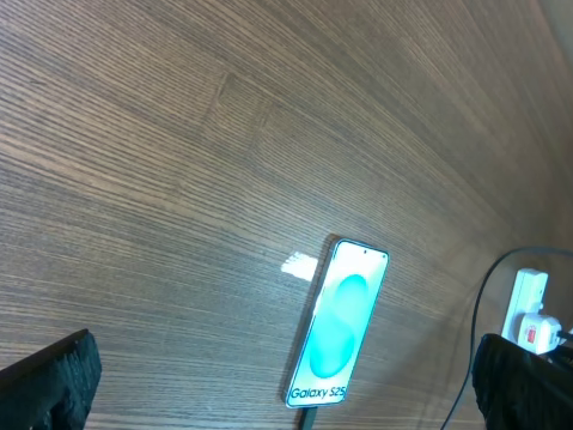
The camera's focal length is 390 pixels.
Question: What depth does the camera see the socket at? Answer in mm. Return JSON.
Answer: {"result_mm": 553}

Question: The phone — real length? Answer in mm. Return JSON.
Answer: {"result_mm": 147}

